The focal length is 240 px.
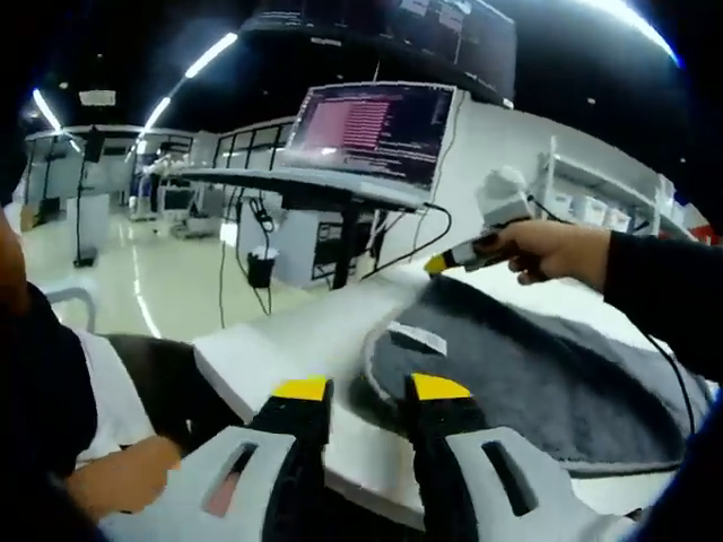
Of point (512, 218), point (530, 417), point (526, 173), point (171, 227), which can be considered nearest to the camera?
point (530, 417)

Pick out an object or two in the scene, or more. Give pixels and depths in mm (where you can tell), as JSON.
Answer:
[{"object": "dark sleeve", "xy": [667, 299]}, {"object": "gray towel", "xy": [531, 373], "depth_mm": 160}, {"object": "table", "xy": [305, 339], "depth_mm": 174}]

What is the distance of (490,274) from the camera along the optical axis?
596mm

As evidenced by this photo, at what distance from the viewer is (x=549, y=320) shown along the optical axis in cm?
28.7

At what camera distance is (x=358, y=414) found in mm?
112

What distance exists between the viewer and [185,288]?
1.77 metres

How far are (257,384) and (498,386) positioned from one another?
164 millimetres

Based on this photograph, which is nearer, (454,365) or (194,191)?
(454,365)

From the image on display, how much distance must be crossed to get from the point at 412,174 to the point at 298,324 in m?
0.30

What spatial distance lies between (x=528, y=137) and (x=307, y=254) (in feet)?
9.31

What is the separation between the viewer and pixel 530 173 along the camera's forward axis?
2.13m

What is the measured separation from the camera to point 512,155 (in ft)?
7.19

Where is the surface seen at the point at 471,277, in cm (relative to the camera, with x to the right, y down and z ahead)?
(24.3, 1.7, 51.6)

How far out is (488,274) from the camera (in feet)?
1.93

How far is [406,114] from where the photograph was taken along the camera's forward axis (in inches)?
14.51

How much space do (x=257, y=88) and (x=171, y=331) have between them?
3834 mm

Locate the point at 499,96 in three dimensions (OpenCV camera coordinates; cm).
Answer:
(29.9, -38.7, 36.8)

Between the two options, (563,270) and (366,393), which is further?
(563,270)
